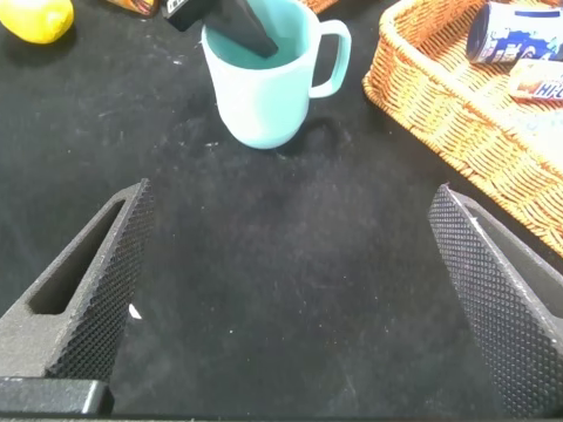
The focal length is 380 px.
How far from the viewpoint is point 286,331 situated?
266 mm

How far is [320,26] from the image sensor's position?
26.4 cm

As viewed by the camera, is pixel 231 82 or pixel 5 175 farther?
pixel 5 175

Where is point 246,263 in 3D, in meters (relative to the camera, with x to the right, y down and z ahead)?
(-0.026, 0.039, 0.286)

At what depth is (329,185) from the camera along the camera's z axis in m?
0.316

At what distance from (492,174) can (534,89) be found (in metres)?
0.098

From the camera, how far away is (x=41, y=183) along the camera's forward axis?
31.0cm

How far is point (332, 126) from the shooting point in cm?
34.2

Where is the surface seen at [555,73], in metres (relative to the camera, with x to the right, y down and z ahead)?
(0.228, -0.115, 0.327)

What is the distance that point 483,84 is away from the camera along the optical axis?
359 millimetres

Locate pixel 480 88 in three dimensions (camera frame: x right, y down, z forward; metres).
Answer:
(0.182, -0.112, 0.357)

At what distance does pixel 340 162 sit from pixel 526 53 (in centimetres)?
18.8

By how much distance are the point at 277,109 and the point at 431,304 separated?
0.179 m

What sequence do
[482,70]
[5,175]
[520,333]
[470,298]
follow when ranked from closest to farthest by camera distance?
[520,333] → [470,298] → [5,175] → [482,70]

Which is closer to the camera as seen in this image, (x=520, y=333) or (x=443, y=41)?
(x=520, y=333)

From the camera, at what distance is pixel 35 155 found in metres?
0.322

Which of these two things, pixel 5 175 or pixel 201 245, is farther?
pixel 5 175

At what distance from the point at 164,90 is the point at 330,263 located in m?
0.222

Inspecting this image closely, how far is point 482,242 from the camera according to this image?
9.8cm

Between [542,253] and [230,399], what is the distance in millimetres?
255

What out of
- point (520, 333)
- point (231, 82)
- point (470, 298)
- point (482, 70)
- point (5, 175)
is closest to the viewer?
point (520, 333)

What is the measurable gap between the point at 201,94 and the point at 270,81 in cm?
12.9

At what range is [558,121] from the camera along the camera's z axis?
0.300 meters
